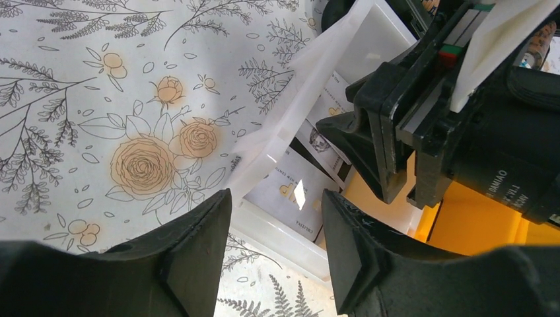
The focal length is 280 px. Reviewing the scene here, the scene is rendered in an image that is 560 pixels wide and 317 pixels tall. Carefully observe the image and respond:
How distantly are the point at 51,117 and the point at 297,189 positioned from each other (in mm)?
171

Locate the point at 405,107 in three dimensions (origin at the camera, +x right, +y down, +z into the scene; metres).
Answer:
(0.046, -0.020, 0.105)

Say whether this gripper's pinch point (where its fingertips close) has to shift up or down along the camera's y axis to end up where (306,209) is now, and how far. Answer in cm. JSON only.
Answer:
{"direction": "down", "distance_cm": 2.0}

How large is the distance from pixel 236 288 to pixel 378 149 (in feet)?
0.50

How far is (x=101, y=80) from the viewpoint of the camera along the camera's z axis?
180mm

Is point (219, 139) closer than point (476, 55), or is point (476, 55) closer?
point (476, 55)

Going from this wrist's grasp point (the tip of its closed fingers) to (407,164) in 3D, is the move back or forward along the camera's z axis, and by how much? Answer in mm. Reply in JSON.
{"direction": "forward", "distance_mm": 20}

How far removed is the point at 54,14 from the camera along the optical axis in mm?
171

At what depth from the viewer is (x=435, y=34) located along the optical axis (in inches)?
5.09

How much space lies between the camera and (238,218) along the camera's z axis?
8.19 inches

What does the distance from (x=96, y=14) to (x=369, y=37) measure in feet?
0.61

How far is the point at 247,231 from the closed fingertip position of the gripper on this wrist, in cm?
7.7

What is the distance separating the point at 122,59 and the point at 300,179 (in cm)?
15.4

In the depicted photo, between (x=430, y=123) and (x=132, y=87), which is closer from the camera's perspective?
(x=430, y=123)

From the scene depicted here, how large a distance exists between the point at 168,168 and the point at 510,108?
189 mm

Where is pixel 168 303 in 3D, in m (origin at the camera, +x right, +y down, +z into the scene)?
(-0.027, 0.034, 0.067)

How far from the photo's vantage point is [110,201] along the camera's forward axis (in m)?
0.18

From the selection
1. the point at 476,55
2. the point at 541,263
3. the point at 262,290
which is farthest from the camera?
the point at 262,290

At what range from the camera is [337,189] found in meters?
0.25

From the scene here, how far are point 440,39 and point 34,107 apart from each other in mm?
213

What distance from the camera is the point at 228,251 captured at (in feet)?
0.69

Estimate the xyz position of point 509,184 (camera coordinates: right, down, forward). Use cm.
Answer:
(9.0, 0.9, 11.1)

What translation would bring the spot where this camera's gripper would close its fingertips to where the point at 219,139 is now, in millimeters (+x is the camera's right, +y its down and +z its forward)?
(-44, -35, 64)

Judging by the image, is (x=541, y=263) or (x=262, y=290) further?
(x=262, y=290)

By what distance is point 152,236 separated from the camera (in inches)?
3.28

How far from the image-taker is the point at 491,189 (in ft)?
0.39

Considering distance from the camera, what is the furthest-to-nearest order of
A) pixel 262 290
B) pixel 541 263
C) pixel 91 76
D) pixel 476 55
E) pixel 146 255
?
pixel 262 290 > pixel 91 76 > pixel 476 55 > pixel 146 255 > pixel 541 263
